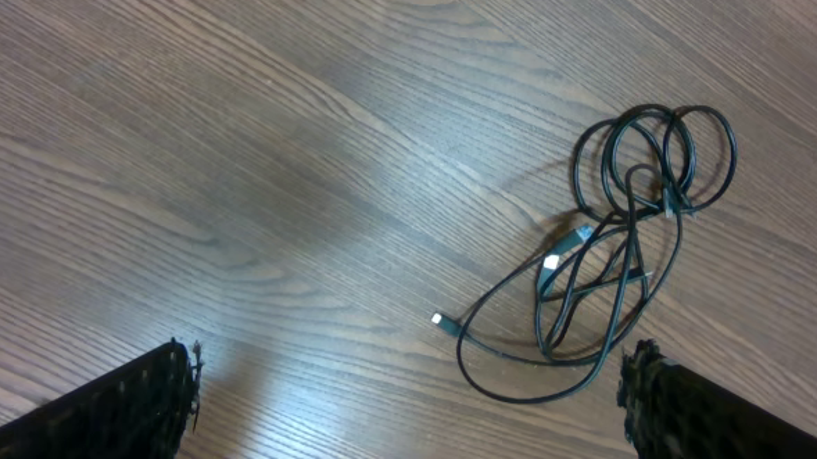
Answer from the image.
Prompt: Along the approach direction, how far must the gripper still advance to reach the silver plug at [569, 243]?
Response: 30.5 centimeters

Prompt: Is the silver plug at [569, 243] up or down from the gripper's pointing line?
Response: Down

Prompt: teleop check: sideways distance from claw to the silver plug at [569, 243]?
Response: Right: 14.8 centimeters

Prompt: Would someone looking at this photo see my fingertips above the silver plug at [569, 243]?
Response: No

